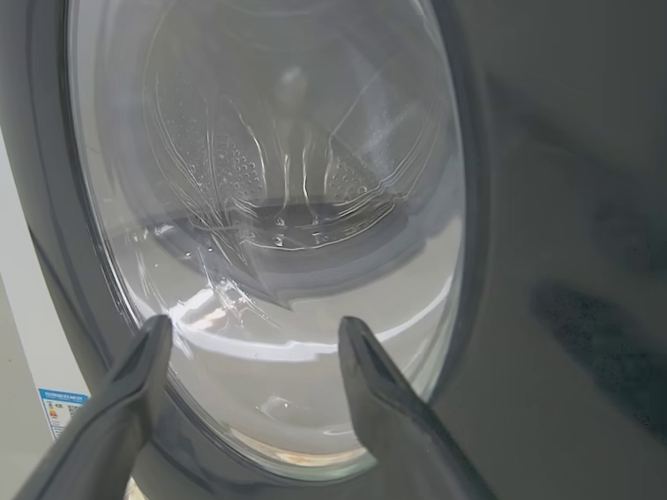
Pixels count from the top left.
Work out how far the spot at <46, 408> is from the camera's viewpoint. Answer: 480 millimetres
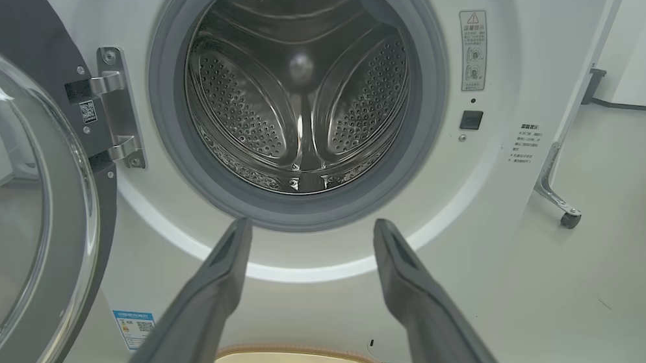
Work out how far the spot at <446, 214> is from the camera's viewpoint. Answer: 409 millimetres
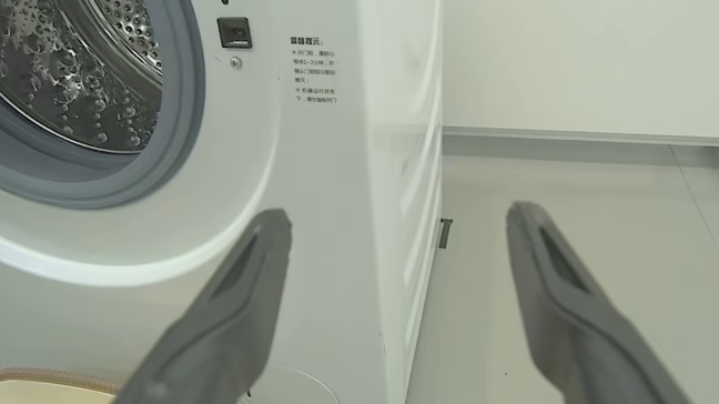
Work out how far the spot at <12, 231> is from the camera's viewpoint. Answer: 551 millimetres
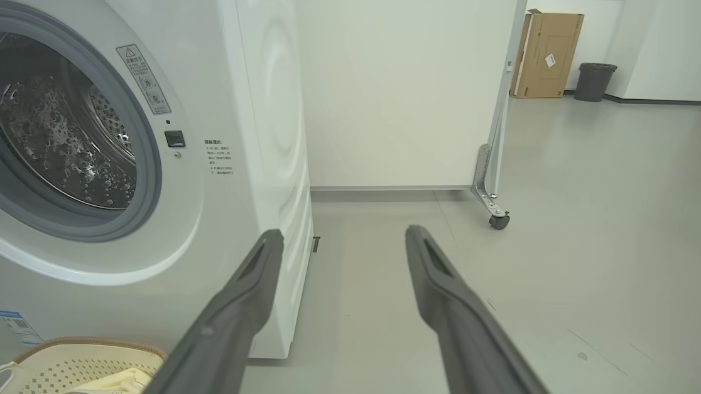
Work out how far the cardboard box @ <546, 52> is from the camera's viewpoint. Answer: 2438 millimetres
